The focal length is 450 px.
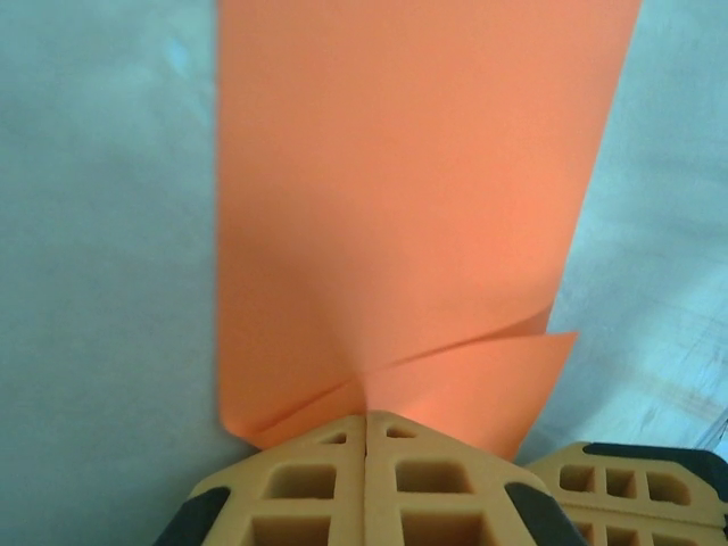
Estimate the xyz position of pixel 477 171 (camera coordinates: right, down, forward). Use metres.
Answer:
(0.023, -0.020, 0.088)

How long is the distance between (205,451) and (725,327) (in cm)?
39.7

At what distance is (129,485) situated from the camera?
0.213 ft

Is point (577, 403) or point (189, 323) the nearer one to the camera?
point (189, 323)

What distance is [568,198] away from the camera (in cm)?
11.4

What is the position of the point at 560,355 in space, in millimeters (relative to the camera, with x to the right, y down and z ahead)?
(67, 28, 147)

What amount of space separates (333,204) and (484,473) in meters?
0.046

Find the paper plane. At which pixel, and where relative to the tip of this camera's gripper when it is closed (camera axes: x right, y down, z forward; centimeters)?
(398, 205), offset (0.6, -4.5, -1.8)

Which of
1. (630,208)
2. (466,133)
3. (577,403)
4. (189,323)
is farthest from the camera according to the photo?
(577,403)

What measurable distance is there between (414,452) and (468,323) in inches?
1.40

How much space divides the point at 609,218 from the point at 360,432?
11.0 centimetres

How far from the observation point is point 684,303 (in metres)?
0.232

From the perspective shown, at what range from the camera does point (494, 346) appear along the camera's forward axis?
0.366ft

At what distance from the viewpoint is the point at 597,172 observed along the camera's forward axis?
0.125 meters

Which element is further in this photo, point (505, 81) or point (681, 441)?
point (681, 441)

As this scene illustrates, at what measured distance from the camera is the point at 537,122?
3.91 inches

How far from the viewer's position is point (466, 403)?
0.382ft

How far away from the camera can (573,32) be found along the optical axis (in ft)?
0.321
